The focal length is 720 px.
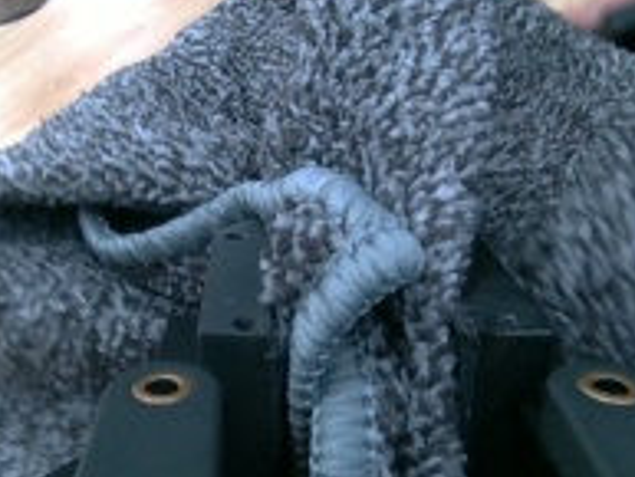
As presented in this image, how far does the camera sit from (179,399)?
70 mm

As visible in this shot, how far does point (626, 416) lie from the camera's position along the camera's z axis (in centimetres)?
6.9

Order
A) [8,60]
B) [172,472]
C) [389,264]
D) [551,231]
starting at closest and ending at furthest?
[172,472]
[389,264]
[551,231]
[8,60]

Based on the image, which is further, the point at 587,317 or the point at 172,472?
the point at 587,317

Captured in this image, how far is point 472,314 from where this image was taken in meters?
0.08

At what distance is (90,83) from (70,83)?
1.2cm

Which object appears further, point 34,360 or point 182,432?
point 34,360

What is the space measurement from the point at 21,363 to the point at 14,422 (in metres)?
0.01

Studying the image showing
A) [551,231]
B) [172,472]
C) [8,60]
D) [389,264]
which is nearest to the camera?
[172,472]

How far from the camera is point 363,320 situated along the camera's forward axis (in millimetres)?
87

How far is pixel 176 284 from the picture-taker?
11.4 centimetres

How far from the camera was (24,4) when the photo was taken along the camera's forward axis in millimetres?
433

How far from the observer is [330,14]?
99mm

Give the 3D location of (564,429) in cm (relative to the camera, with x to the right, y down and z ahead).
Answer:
(2.3, 1.8, 6.9)

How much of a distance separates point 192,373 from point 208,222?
0.04m

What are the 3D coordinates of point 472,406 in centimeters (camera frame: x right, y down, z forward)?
(1.7, 1.9, 8.0)

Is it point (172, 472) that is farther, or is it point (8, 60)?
point (8, 60)

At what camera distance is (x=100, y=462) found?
0.06 meters

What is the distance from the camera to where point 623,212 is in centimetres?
10.2

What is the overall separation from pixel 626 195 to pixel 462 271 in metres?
0.03

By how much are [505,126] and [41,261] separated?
7.8cm

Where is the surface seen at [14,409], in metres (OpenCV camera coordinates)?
(-0.052, 0.030, 0.119)

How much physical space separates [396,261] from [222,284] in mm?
22
